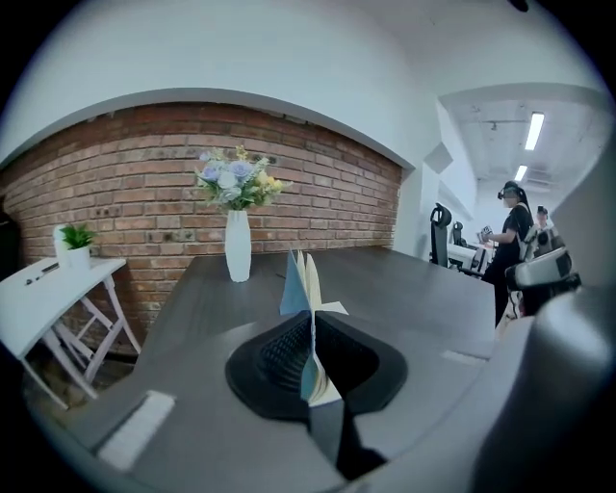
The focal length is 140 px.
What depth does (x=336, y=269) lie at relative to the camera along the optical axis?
57.2cm

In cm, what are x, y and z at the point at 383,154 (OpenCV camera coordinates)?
(50.2, -61.7, 83.4)

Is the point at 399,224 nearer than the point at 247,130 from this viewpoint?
No

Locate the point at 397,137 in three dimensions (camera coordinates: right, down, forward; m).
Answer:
(0.575, -0.713, 0.742)

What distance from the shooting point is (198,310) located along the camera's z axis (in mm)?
257

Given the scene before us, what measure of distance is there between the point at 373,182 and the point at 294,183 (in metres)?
0.597

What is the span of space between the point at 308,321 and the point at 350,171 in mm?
909

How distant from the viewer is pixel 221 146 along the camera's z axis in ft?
1.600

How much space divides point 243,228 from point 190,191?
368 millimetres

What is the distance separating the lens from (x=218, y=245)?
0.579 meters

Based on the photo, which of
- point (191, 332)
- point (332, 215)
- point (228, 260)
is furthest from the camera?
point (332, 215)

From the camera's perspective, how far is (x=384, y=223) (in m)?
1.074

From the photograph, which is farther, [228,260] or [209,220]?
[209,220]

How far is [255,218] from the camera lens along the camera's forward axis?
632mm

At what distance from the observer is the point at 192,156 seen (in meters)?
0.444

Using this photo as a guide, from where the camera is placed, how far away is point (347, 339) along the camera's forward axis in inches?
2.76

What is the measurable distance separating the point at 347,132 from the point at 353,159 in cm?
18.6
